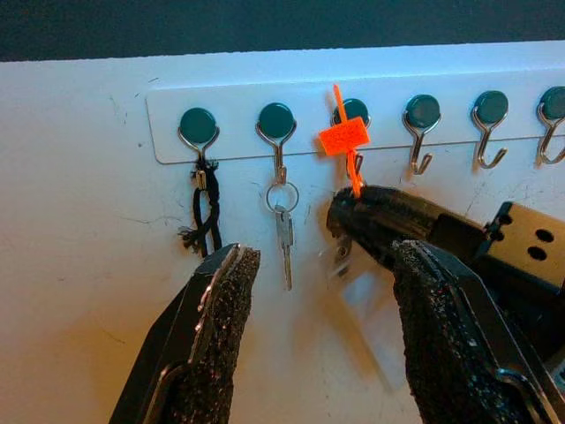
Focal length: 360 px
how wide the orange-tagged key at (340, 139) is?
=> 0.6 in
How long is the orange-tagged key at (340, 139) physically?
=> 0.9 in
Depth of the orange-tagged key at (340, 139) from the viewer?
=> 7.6 in
How long would a straight line from the silver key at (285, 231) to the orange-tagged key at (340, 139) be?
=> 2.4 in
